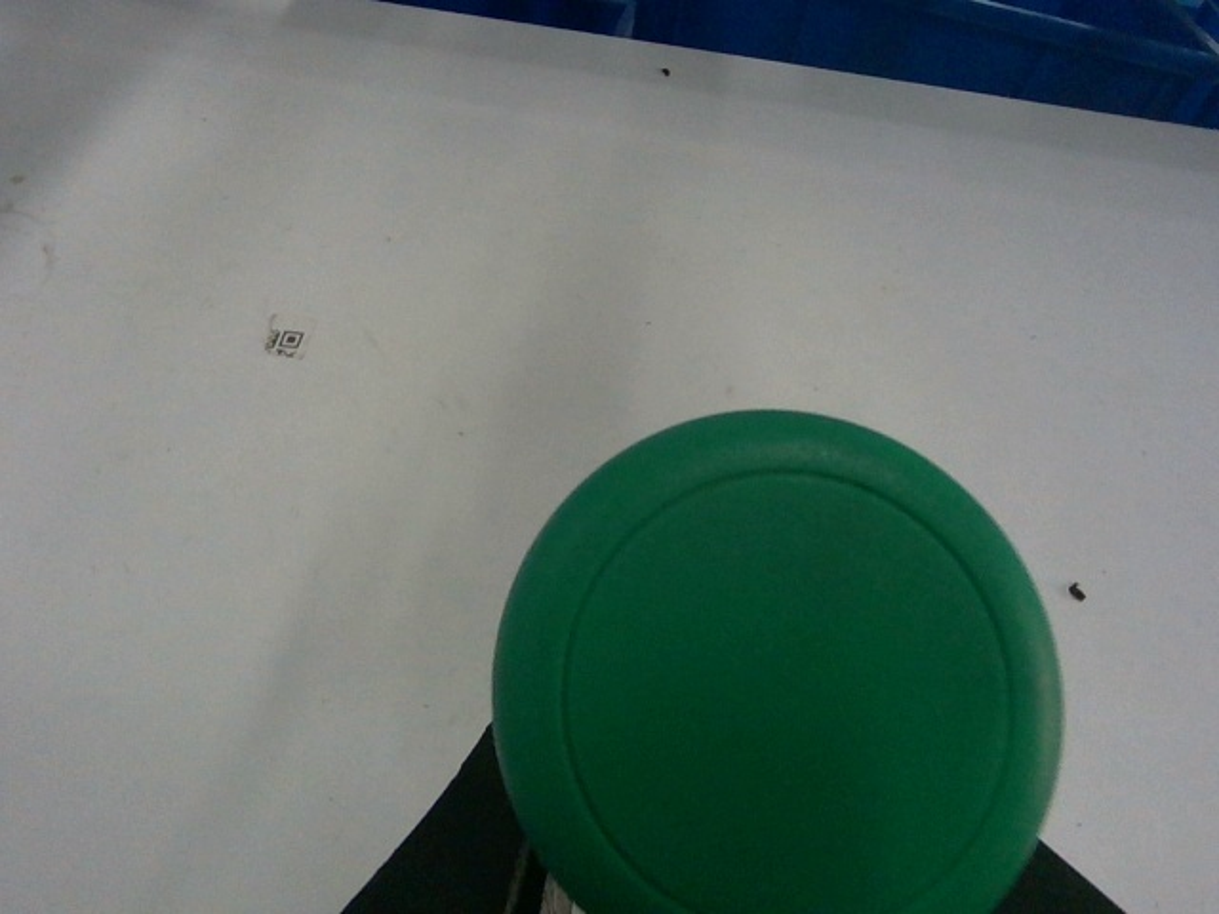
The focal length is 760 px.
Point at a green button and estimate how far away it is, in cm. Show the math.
Pixel: (776, 671)
Opposite edges: (496, 662), (1054, 662)
Size in pixels = 1054 - 496 = 558 px
Physical size: about 4.7 cm
Depth = focal length * physical size / size in pixels = 760 * 4.7 / 558 = 6.4 cm
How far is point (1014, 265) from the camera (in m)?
0.34
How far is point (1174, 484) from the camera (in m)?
0.28
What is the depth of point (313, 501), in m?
0.26
